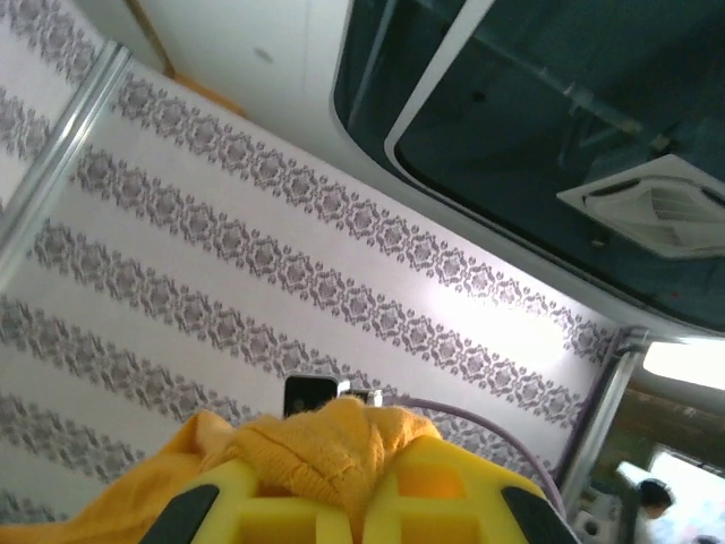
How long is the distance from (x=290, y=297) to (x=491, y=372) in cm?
38.4

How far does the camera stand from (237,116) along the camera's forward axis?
29.07 inches

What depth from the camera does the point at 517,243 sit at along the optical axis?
3515 mm

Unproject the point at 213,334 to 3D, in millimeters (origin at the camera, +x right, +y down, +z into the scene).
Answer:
(-232, 97, 731)

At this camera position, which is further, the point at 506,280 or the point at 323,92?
the point at 323,92

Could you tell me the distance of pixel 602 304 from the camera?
3548 millimetres

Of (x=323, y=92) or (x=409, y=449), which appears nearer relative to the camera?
(x=409, y=449)

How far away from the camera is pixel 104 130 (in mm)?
709

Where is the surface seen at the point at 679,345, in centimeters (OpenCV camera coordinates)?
(57.8, 12.4, 78.6)

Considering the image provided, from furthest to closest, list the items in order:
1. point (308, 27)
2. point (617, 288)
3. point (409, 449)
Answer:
point (617, 288) → point (308, 27) → point (409, 449)

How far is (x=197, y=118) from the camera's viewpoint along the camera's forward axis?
0.730 m

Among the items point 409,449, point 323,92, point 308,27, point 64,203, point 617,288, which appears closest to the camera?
point 409,449

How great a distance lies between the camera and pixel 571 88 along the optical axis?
2.026 m

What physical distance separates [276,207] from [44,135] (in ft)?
1.177

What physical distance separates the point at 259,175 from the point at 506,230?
3.042m

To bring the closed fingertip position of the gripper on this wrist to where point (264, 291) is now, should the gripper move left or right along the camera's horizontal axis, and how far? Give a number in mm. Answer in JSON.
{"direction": "left", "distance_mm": 151}

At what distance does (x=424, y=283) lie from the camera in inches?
30.84

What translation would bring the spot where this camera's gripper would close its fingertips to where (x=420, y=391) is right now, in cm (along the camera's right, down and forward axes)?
(11.5, 16.9, 68.9)

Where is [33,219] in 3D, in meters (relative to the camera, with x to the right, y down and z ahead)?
(-0.498, -0.087, 0.682)

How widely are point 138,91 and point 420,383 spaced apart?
2.227 ft

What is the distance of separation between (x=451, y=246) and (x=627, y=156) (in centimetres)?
194.6

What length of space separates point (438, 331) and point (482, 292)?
0.345ft

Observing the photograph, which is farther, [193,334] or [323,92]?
[323,92]

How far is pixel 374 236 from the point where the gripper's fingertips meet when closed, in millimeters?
684

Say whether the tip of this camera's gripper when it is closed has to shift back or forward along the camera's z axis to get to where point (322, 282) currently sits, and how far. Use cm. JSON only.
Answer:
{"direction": "forward", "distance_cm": 66.3}

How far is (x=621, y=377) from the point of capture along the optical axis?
826 millimetres

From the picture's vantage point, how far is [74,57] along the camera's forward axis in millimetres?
641
